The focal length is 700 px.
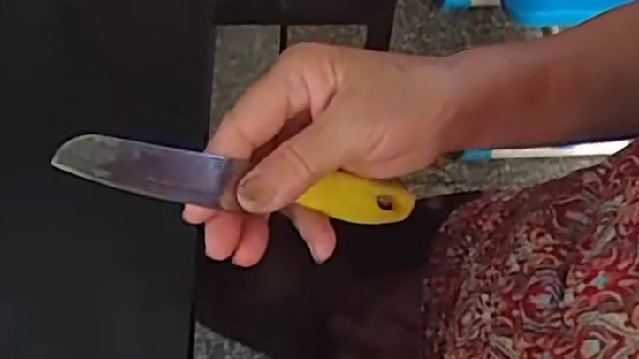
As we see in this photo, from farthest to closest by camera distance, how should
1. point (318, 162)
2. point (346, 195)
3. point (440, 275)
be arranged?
1. point (440, 275)
2. point (346, 195)
3. point (318, 162)

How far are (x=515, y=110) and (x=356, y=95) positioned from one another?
0.103 m

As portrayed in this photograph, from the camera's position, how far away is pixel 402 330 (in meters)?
0.537

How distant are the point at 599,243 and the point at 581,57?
0.106m

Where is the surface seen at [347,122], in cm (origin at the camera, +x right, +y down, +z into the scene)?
(1.2, -2.5, 30.5)

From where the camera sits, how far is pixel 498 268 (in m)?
0.420

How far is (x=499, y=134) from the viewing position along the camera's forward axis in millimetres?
368

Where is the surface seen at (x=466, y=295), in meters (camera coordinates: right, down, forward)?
(0.093, 0.074, 0.448)

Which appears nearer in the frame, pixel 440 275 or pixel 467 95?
pixel 467 95

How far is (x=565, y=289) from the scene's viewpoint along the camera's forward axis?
352 millimetres

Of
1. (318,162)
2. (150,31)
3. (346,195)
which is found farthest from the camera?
(150,31)

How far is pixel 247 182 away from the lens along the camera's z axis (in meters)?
0.303

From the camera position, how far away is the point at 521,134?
1.235 ft

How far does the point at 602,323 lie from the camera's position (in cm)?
31.4

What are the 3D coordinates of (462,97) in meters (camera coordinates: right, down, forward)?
(0.068, -0.039, 0.331)

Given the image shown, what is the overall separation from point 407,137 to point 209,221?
0.095 m

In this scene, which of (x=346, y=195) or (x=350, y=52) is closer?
(x=350, y=52)

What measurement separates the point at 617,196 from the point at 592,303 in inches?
2.13

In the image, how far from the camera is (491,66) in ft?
1.140

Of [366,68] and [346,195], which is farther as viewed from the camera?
[346,195]

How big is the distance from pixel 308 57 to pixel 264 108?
30mm

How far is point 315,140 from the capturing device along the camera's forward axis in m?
0.305

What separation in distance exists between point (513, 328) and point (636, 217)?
9.6cm
